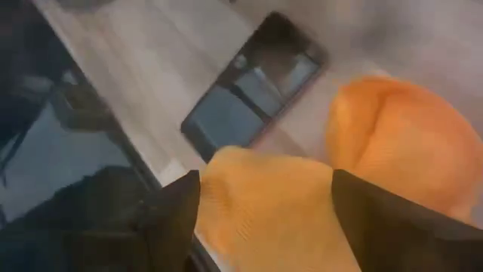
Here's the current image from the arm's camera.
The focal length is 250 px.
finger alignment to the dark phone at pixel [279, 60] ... Right by 24 mm; up by 42 mm
